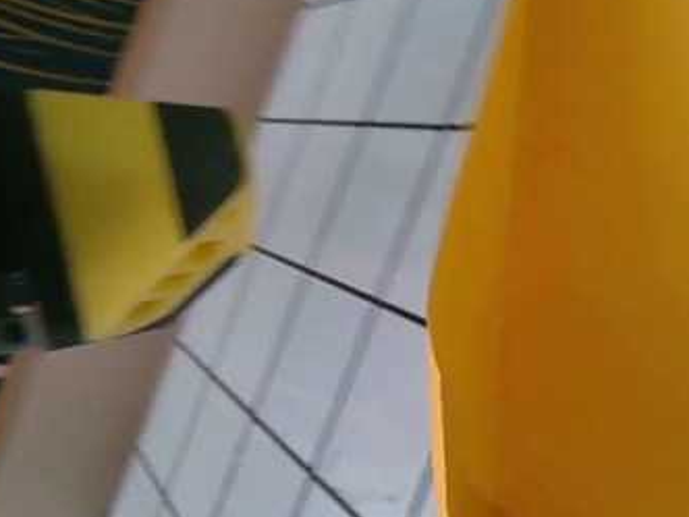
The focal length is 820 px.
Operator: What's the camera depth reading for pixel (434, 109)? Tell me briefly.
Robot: Looks like 46.2 centimeters.
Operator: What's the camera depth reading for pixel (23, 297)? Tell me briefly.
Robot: Looks like 21.1 centimeters.
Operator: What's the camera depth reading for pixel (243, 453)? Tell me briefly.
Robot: Looks like 52.5 centimeters.
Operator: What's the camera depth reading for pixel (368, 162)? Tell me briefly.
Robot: Looks like 51.1 centimeters.
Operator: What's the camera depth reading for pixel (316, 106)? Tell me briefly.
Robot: Looks like 61.7 centimeters.
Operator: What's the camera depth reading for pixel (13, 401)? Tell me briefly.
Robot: Looks like 72.0 centimeters.
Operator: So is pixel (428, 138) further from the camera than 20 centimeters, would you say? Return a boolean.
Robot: true
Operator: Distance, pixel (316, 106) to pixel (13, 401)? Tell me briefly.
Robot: Somewhere around 36.4 centimeters.
